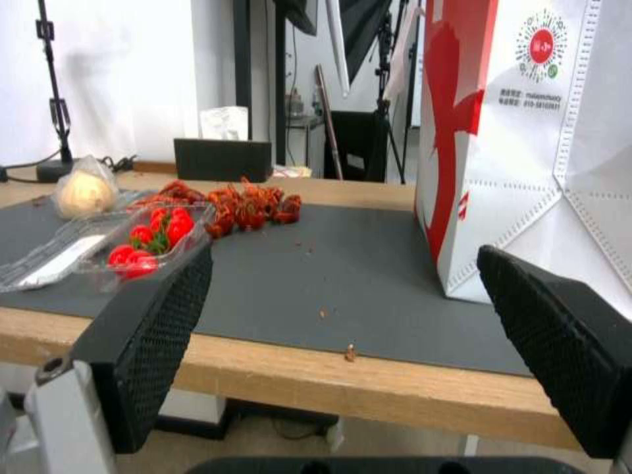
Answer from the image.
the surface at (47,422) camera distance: 6.6 centimetres.
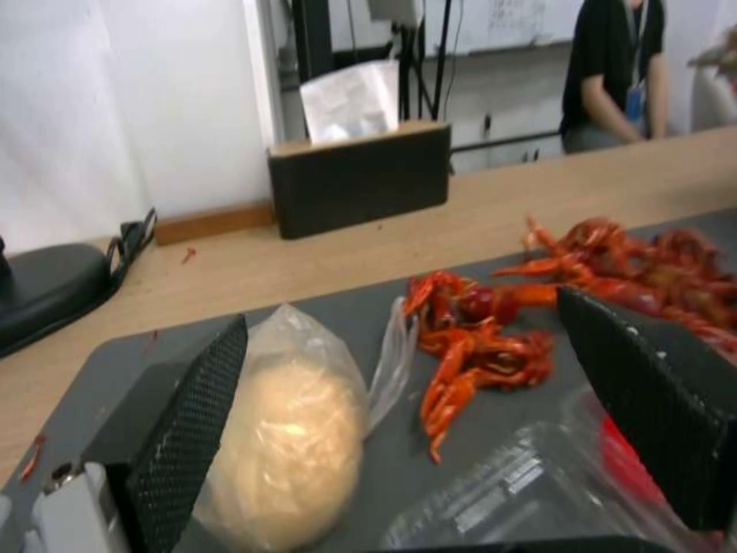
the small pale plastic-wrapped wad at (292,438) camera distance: 16.7 centimetres.
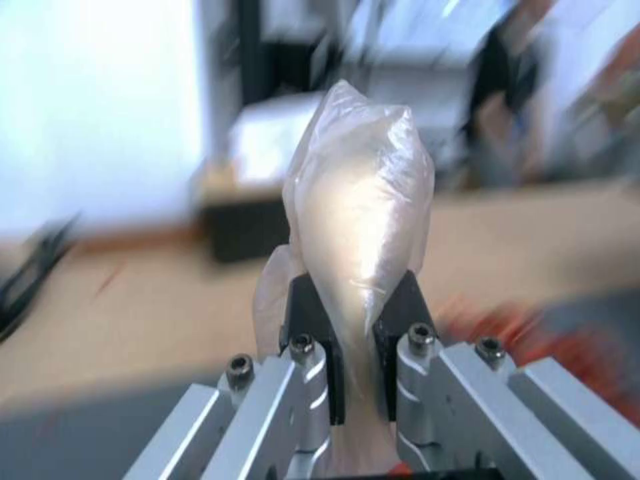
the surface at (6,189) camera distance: 41.9 centimetres.
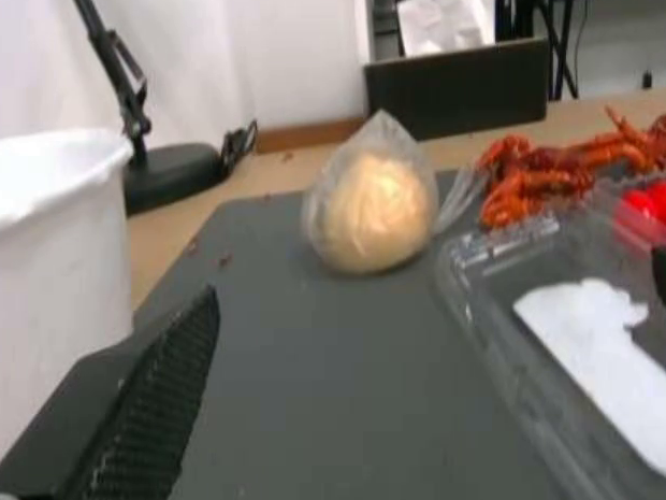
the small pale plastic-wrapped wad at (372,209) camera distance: 34.7 centimetres.
